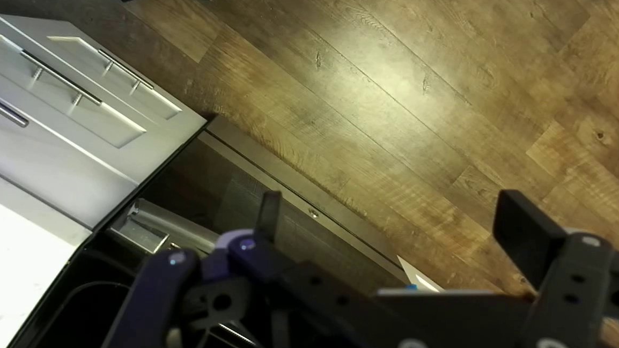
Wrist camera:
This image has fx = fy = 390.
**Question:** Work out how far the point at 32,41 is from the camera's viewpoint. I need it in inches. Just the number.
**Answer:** 34.1

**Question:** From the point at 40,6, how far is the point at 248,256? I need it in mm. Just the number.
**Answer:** 1475

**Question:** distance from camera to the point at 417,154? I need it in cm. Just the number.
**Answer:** 144.4

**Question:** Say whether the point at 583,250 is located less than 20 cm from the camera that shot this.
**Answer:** yes

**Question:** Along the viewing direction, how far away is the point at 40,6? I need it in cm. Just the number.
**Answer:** 122.3

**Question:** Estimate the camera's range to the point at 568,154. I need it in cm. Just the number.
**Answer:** 146.3

